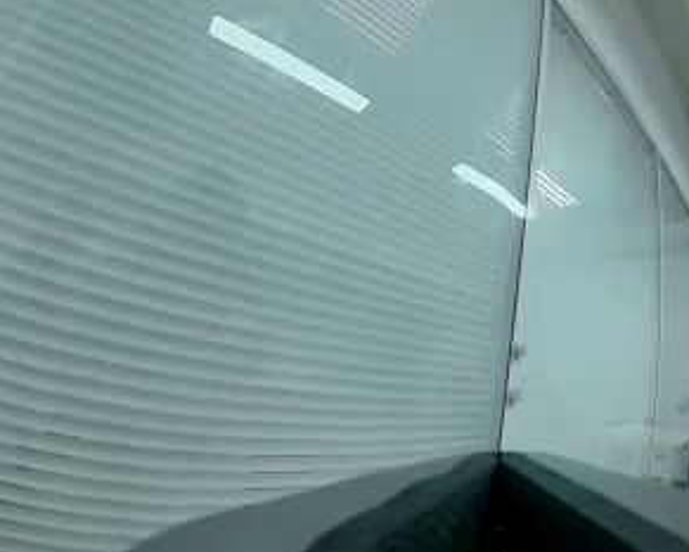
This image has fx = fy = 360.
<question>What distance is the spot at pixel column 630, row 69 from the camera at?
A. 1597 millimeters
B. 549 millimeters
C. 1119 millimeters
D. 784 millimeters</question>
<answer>C</answer>
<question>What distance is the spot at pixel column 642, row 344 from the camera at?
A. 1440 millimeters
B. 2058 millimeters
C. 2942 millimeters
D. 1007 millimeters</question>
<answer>D</answer>
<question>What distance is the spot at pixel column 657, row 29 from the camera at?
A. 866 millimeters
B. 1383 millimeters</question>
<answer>B</answer>
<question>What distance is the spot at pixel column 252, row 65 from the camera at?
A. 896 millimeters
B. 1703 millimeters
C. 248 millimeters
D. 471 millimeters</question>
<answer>D</answer>
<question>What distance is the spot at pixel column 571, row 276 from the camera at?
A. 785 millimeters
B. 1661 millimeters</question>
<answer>A</answer>
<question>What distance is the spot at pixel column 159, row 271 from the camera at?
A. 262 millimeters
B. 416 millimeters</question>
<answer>B</answer>
